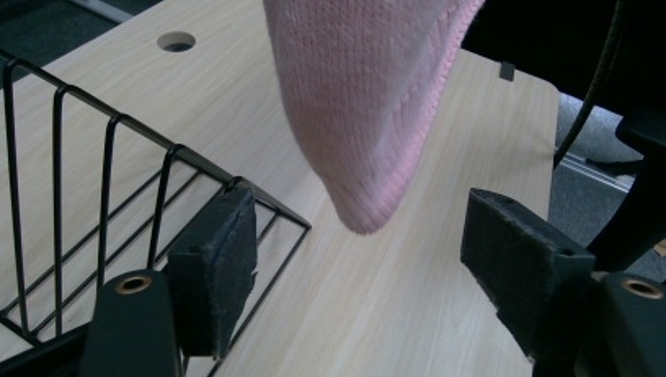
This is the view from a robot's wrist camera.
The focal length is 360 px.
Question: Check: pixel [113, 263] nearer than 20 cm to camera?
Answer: no

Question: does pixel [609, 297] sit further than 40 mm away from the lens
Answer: yes

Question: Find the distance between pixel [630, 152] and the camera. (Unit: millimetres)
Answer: 1466 mm

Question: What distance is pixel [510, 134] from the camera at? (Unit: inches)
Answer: 18.2 in

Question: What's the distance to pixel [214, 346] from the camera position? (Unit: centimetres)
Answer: 7.2 cm

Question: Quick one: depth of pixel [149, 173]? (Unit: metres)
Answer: 0.353 m

